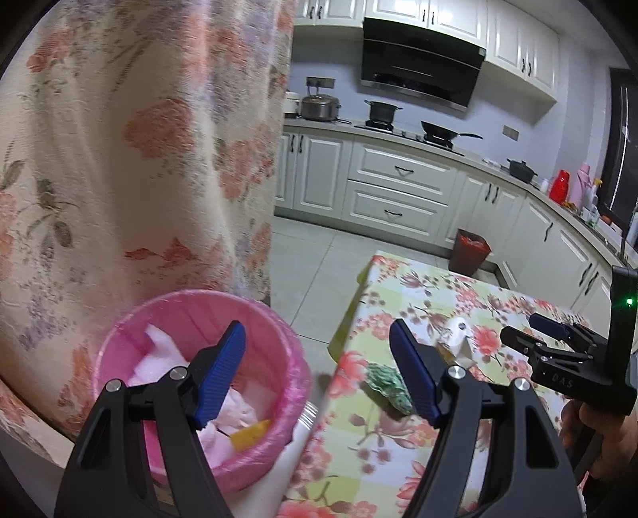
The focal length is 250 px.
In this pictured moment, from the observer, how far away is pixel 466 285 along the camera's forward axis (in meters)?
0.485

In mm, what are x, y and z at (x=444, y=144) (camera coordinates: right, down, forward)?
(911, -852, 1459)

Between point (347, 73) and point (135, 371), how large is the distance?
7.429ft

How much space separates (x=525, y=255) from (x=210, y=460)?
183.7 cm

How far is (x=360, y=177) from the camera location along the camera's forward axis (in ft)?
5.201

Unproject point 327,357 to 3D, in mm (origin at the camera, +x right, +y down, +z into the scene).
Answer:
(42, 404, 990)

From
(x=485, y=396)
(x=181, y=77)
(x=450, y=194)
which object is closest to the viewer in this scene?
(x=485, y=396)

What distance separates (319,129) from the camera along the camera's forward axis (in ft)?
4.844

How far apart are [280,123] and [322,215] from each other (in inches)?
53.09

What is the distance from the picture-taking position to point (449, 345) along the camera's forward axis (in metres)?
0.304

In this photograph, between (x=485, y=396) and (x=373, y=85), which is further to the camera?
(x=373, y=85)

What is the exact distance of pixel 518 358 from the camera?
1.035 feet

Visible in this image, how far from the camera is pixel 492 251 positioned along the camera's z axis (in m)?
1.548

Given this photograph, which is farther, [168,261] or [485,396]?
[168,261]

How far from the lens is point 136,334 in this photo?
0.808 ft

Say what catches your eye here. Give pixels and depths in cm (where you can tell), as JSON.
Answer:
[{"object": "floral curtain", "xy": [140, 159], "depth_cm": 18.9}, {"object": "pink bin", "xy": [274, 372]}]

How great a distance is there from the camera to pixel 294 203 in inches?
72.11

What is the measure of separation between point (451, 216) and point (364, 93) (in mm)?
1226
